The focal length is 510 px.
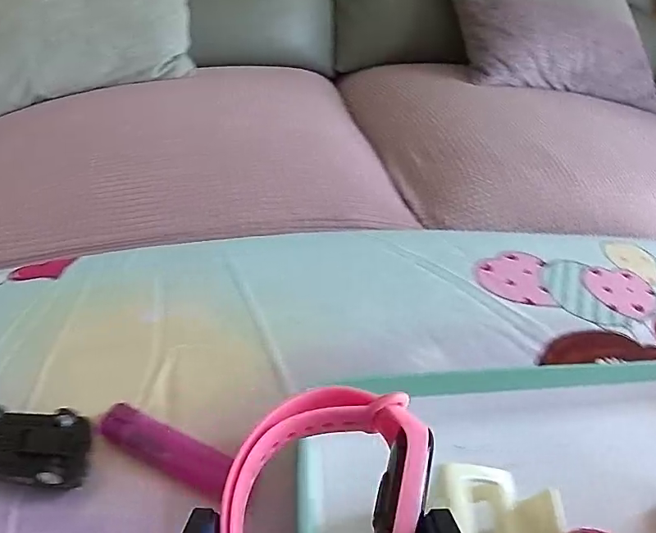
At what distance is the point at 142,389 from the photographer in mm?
238

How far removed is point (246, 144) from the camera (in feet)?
1.629

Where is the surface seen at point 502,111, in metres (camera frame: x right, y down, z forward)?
(0.221, -0.212, 0.611)

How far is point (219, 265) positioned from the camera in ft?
1.063

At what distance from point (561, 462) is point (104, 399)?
0.228m

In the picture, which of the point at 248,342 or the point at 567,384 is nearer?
the point at 567,384

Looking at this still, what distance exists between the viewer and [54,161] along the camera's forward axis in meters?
0.478

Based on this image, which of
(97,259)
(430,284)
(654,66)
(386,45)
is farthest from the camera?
(654,66)

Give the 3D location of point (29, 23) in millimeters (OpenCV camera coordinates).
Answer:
(-433, -403, 609)

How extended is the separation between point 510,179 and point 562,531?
381 mm

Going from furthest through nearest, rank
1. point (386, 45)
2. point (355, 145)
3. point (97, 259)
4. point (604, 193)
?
1. point (386, 45)
2. point (355, 145)
3. point (604, 193)
4. point (97, 259)

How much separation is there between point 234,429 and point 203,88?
0.548m

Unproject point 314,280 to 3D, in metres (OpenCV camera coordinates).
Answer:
(-0.008, 0.009, 0.310)

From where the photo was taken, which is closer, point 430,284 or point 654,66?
point 430,284

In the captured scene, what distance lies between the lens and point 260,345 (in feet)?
0.862

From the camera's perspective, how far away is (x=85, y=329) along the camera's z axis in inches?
10.75

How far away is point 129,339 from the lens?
0.265 m

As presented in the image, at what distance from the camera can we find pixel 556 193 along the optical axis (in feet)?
1.502

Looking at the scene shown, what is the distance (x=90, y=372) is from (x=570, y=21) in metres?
0.862

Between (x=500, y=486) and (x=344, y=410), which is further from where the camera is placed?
(x=500, y=486)

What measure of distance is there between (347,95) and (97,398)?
67.5cm

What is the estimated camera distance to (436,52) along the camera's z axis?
0.823 meters

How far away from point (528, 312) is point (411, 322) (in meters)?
0.077
